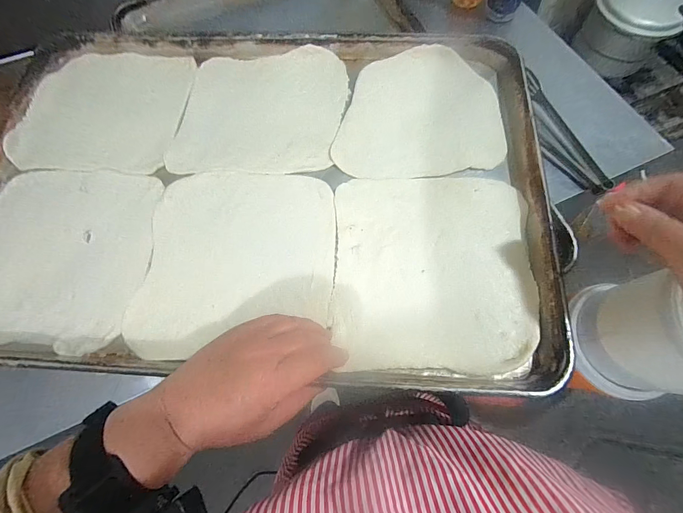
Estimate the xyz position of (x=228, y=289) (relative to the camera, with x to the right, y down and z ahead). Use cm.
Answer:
(-11.0, 3.2, 31.2)

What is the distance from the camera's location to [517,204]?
1.090 ft

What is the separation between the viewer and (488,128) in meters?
0.367

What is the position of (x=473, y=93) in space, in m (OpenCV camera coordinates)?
(0.156, -0.192, 0.381)

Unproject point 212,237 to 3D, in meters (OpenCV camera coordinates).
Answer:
(-0.133, -0.019, 0.331)

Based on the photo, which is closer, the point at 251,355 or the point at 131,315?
the point at 251,355

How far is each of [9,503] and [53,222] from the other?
0.859 ft

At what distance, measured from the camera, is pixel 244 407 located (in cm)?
21.3

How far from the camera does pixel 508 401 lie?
1034mm

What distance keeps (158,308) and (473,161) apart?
357mm

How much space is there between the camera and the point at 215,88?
1.343ft

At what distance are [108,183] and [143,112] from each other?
104 millimetres

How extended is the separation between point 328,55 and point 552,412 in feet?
4.762

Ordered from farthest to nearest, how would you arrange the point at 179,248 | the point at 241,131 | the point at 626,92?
the point at 626,92 → the point at 241,131 → the point at 179,248

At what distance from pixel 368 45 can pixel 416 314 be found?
13.32 inches

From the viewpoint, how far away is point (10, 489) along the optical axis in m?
0.191

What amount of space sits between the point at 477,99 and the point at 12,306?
1.763 feet

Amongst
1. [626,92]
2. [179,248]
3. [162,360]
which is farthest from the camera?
[626,92]

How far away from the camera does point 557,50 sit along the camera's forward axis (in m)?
0.706

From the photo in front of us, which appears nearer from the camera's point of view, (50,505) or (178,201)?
(50,505)

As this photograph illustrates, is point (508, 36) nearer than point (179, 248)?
No

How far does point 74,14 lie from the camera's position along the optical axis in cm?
76.4

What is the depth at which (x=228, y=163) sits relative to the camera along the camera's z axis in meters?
0.366
